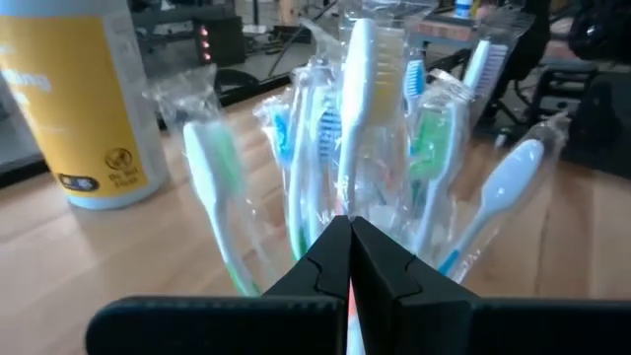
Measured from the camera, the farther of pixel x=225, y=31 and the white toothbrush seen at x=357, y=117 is pixel x=225, y=31.
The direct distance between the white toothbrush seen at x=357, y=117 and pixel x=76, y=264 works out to 300 millimeters.
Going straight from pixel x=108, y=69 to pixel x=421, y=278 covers 313 millimeters.
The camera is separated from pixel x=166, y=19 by 3101 millimeters.
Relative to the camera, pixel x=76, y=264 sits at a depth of 284 millimeters.
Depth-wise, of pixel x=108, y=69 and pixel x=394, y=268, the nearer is pixel x=394, y=268.
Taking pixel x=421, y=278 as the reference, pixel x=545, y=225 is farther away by 286 millimeters.
